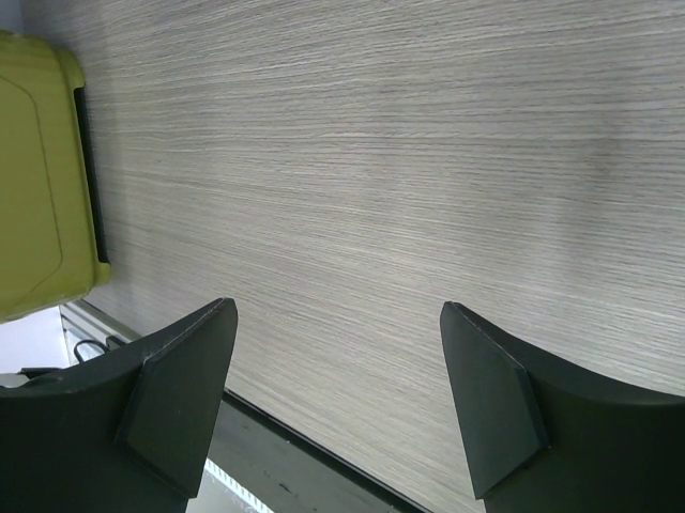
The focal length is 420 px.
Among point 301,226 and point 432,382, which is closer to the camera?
point 432,382

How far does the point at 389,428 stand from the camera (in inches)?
13.13

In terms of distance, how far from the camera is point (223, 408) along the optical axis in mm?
484

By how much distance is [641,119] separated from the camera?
19.3 cm

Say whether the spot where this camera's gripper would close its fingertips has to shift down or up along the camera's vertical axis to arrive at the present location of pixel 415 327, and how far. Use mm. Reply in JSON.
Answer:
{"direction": "down", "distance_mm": 33}

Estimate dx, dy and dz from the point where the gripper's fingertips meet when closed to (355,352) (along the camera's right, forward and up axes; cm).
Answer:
(1.2, 18.8, -5.9)

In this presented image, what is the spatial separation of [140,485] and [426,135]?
0.768 ft

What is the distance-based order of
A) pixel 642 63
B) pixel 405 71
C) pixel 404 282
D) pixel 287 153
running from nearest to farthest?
pixel 642 63 < pixel 405 71 < pixel 404 282 < pixel 287 153

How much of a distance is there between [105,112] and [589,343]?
55.9cm

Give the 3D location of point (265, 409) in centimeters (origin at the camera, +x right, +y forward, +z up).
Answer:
(-8.1, 43.5, -16.0)

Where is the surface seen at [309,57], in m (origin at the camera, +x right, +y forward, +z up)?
(-0.025, 0.302, 0.144)

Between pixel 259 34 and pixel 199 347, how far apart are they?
0.970ft

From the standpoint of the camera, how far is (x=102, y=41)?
477mm

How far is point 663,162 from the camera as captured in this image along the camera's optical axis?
191 mm

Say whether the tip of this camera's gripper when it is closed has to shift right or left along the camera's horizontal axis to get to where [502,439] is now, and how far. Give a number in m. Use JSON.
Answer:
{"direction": "right", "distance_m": 0.037}

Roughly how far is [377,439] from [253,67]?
32.2 centimetres

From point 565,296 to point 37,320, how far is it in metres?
0.877

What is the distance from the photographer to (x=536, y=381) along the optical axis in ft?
0.249

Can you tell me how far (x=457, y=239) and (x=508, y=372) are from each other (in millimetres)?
183

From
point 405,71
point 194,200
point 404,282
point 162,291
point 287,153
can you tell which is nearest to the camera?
point 405,71

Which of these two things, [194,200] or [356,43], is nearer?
[356,43]

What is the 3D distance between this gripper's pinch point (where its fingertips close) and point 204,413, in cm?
5.6

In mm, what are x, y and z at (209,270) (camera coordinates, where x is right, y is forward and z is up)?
(-143, 443, -16)

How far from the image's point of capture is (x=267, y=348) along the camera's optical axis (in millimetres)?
411

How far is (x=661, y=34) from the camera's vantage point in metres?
0.182

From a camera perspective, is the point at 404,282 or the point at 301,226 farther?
the point at 301,226

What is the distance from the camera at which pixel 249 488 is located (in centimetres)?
48.2
